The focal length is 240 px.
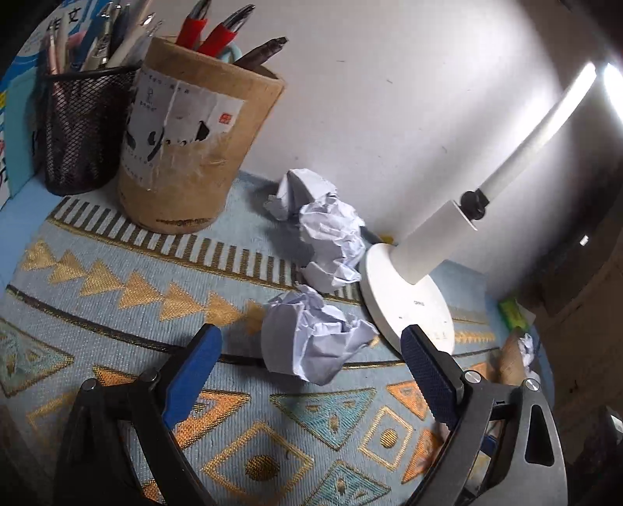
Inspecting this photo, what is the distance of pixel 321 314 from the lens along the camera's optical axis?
0.391ft

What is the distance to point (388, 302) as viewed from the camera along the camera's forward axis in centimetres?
21.0

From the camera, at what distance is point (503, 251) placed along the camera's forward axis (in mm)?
382

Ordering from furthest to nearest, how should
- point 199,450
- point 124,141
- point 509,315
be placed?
point 509,315 → point 124,141 → point 199,450

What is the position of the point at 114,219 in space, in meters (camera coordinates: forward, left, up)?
(0.126, 0.137, 0.029)

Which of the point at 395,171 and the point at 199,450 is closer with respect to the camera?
the point at 199,450

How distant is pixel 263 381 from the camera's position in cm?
12.4

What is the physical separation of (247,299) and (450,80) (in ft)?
0.897

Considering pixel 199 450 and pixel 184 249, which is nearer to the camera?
pixel 199 450

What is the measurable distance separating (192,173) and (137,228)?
62 millimetres

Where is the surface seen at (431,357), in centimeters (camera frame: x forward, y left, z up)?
(7.8, -4.7, -3.7)

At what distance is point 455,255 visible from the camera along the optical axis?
36.6 centimetres

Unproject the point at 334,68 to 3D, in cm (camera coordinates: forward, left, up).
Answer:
(15.3, -2.2, 16.1)

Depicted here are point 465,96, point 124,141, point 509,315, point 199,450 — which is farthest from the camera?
point 509,315

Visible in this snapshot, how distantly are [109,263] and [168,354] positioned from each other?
0.068 meters

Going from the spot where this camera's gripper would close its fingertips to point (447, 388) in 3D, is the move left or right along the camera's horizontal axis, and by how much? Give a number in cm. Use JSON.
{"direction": "right", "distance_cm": 4.7}

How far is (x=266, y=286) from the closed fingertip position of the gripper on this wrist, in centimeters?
5.2

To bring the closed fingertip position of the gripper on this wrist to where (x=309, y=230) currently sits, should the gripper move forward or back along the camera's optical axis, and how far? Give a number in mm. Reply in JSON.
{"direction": "forward", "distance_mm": 47}

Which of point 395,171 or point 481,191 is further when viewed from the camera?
point 395,171

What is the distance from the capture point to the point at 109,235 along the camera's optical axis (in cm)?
11.8

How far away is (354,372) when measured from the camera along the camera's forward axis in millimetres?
161

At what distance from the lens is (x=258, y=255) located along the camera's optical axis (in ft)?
0.606

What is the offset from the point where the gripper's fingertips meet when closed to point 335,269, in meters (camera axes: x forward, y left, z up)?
(0.043, -0.019, 0.028)

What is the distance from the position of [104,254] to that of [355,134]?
228 millimetres

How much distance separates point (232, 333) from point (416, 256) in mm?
201

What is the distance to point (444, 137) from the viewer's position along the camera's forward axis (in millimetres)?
205

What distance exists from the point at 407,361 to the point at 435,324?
16.9 centimetres
